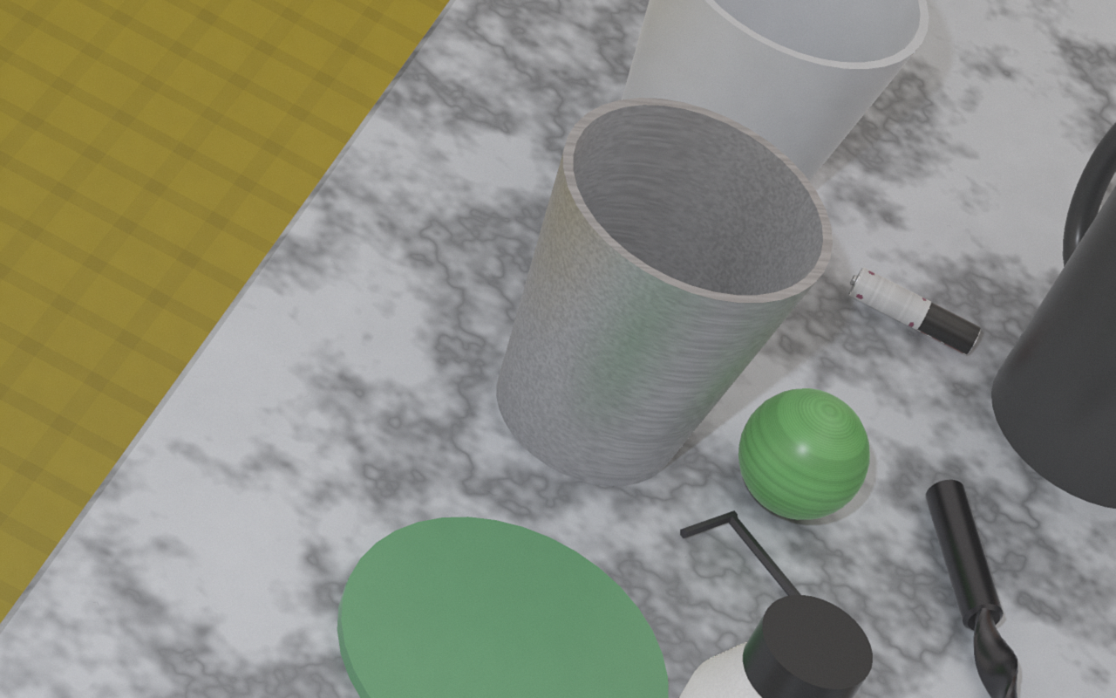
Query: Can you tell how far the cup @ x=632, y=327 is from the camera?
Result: 953 millimeters
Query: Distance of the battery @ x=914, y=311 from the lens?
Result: 1106 millimeters
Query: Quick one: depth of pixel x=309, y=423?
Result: 983 millimeters
